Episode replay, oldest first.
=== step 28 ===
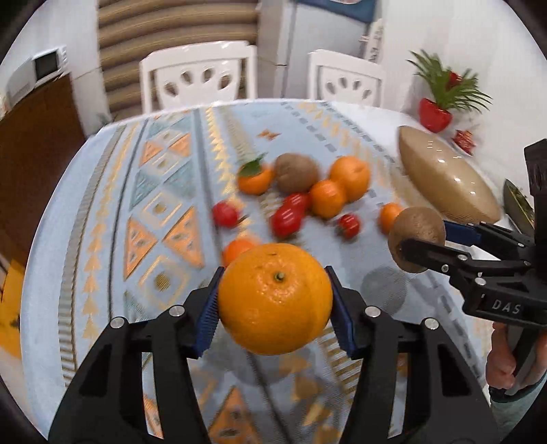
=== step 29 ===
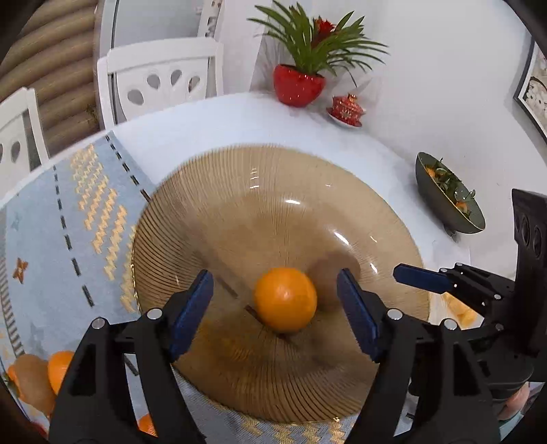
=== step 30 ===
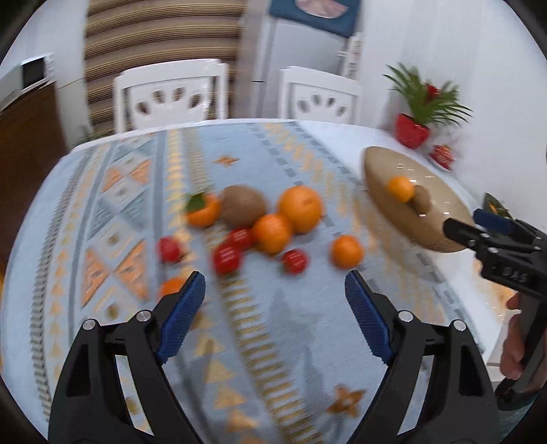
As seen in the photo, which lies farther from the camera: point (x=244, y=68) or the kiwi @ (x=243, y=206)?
point (x=244, y=68)
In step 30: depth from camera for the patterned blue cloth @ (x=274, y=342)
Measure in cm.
17.7cm
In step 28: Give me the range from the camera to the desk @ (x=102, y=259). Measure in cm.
18.3cm
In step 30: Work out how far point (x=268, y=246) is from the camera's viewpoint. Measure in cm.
22.9cm
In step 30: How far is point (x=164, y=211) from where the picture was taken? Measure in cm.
26.9cm
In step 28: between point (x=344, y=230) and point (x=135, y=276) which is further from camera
point (x=344, y=230)
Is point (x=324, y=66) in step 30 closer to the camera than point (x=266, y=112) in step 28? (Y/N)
N
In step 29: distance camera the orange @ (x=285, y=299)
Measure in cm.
14.5cm
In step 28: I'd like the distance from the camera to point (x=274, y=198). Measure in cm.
26.9cm
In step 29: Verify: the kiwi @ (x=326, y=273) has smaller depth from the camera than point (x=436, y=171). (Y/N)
Y
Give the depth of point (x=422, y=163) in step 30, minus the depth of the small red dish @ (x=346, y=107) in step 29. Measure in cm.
10.7cm
